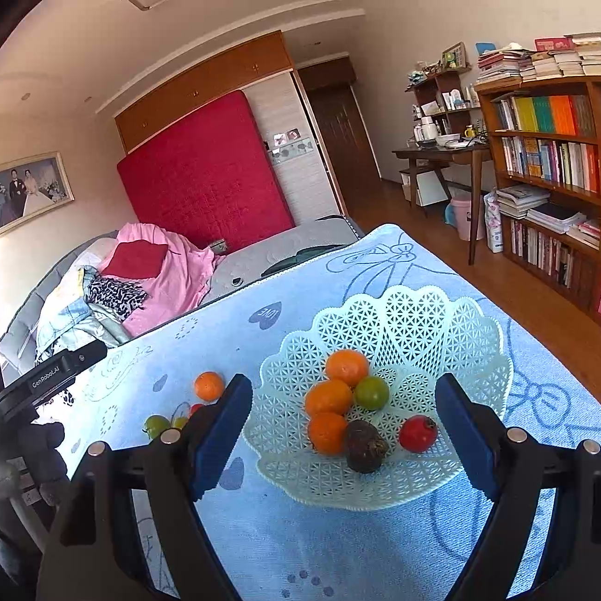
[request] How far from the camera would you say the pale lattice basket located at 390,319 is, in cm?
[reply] 29.2
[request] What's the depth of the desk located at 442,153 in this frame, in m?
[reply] 1.554
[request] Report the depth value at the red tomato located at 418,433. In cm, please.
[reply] 18.2
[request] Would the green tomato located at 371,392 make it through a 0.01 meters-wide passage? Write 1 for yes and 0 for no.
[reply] 0
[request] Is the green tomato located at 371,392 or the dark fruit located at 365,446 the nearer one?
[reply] dark fruit
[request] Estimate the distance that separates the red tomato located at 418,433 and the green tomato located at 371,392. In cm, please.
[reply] 5.9
